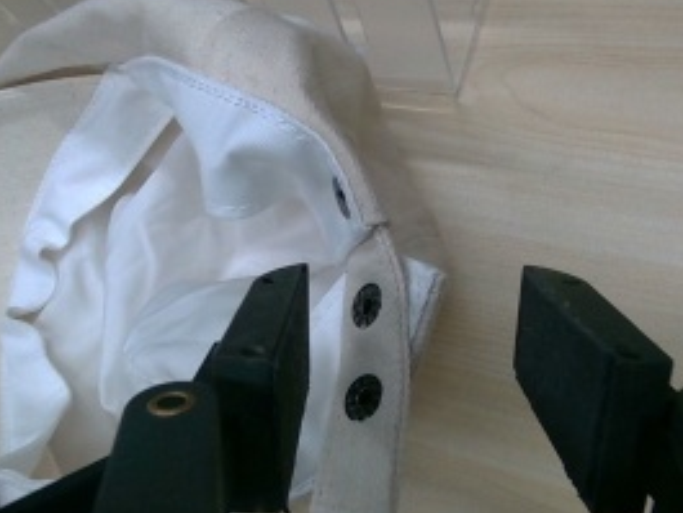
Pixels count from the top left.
1. Say which is nearer to the lens: point [367, 189] or point [493, 145].
I'd say point [367, 189].
2. closer to camera: point [356, 217] or point [385, 94]?
It's point [356, 217].
3. Give the 3D distance separating the snap strap at [372, 390] and point [81, 434].
Just about 0.168 m.
4. Give me the direct distance from point [367, 189] to point [560, 42].
About 0.163 m, straight-line.
5. Tell me the depth offset from point [333, 199] to point [81, 434].
Point [81, 434] is farther by 0.104 m.
